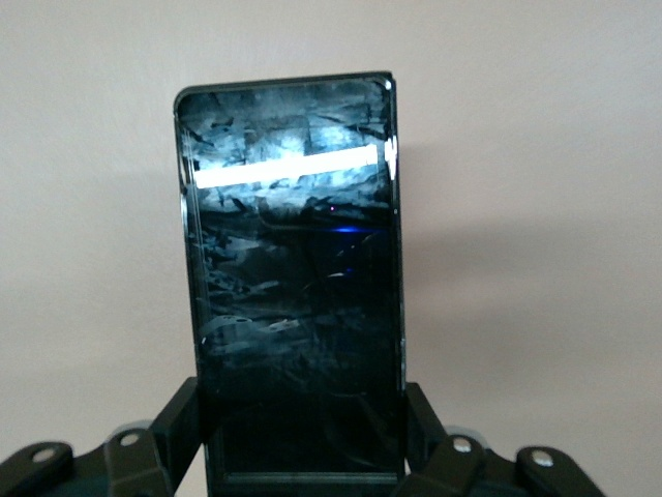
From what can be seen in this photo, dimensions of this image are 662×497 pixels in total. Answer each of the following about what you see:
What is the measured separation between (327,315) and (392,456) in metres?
0.052

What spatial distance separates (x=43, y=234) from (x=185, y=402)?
153 mm

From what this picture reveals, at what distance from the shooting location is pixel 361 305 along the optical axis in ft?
0.421

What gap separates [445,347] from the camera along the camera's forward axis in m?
0.236

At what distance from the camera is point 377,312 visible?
128mm

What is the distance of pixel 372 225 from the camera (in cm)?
12.5

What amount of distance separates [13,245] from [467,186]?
25.4cm

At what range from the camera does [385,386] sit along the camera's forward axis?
131 mm

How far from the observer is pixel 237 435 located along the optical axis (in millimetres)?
135

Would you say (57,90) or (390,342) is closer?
(390,342)

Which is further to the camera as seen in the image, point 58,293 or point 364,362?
point 58,293

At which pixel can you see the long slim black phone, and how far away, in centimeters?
(290,259), 12.8 centimeters

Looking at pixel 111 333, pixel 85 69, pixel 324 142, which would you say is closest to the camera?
pixel 324 142

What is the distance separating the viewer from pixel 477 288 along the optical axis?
0.230 m

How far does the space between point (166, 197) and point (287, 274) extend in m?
0.124

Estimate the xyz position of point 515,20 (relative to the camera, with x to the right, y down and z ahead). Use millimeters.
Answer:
(95, -121, 208)

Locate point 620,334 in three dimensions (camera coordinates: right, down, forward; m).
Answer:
(0.171, 0.051, 0.237)

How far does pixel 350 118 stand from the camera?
12.2 cm
